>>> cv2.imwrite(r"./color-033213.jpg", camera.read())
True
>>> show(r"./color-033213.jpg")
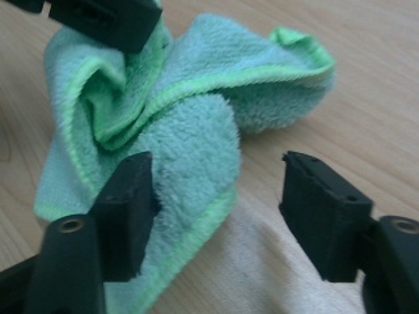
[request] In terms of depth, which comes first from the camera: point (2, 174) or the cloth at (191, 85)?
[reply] The cloth at (191, 85) is in front.
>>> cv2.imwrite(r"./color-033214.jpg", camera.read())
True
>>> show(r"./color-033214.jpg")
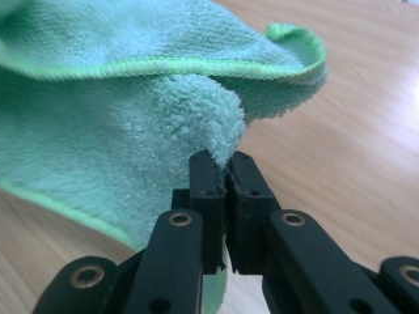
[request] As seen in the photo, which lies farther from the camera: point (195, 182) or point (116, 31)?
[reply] Point (116, 31) is further away.
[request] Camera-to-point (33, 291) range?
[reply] I'd say 0.134 meters.
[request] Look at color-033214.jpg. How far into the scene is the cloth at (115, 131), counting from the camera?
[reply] Around 0.113 meters.
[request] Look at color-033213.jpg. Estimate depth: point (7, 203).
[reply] Depth: 0.138 meters.
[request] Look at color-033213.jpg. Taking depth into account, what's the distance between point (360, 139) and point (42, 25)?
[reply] Straight line: 0.258 meters.
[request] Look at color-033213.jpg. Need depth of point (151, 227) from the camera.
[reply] Its depth is about 0.082 meters.
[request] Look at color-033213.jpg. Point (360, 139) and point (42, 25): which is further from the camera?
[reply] It's point (42, 25).
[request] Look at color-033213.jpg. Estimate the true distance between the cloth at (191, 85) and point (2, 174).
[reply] Around 0.119 meters, point to point.
